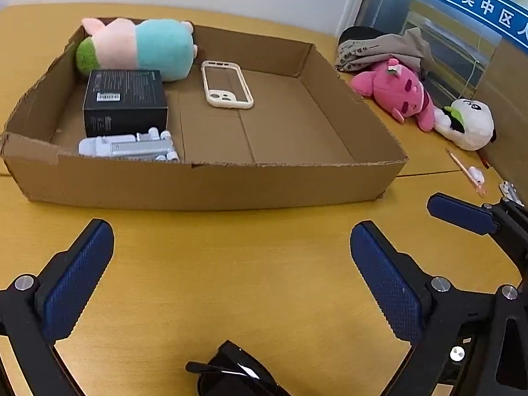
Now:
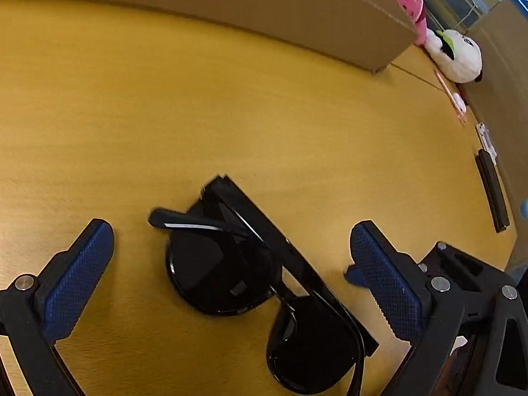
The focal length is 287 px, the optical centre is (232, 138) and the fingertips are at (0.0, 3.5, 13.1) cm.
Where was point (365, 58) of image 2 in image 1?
[361, 195]
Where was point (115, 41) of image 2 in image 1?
[150, 243]
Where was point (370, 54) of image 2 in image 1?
[365, 191]
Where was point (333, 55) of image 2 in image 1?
[331, 203]
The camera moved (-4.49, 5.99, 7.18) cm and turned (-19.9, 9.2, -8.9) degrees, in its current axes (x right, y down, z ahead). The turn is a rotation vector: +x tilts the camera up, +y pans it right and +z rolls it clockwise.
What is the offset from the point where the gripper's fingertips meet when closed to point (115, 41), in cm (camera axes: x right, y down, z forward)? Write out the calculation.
Match in image 1: (150, 243)
Lens distortion: too large to triangulate
Depth ≈ 17.1 cm
Right of the camera ≈ -7.7 cm
Down from the camera ≈ -6.4 cm
From the fingertips = (right, down, depth) - fingertips = (-7.7, -6.4, 17.1) - (0.0, 3.5, 13.1) = (-7.7, -9.9, 4.0) cm
Between the fingers? no
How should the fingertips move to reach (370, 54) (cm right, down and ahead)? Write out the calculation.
Match in image 1: (365, 191)
Lens distortion: too large to triangulate
Depth ≈ 28.2 cm
Right of the camera ≈ 15.3 cm
Down from the camera ≈ -9.3 cm
From the fingertips = (right, down, depth) - fingertips = (15.3, -9.3, 28.2) - (0.0, 3.5, 13.1) = (15.3, -12.8, 15.1) cm
Between the fingers? no
